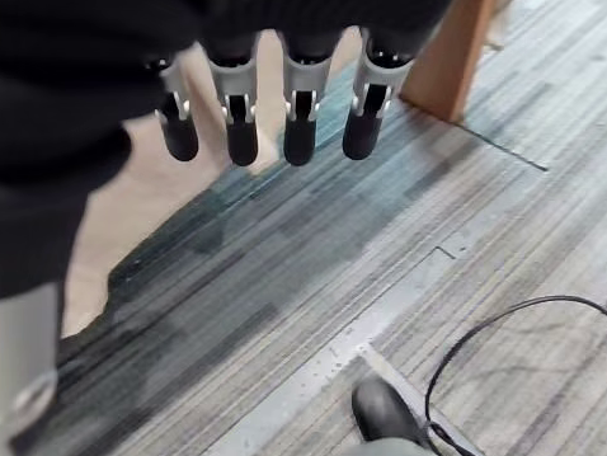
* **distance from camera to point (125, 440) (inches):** 21.1
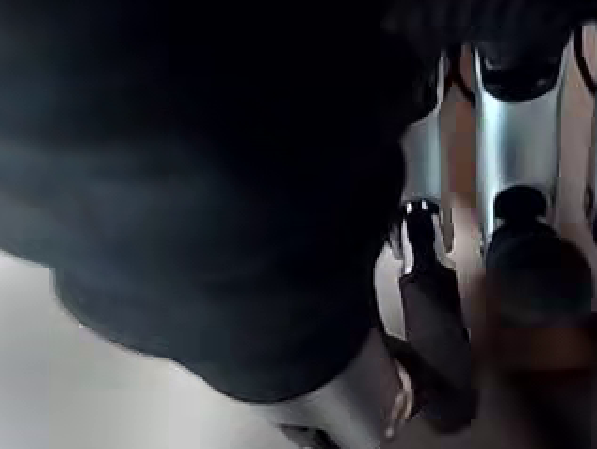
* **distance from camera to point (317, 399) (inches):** 3.8
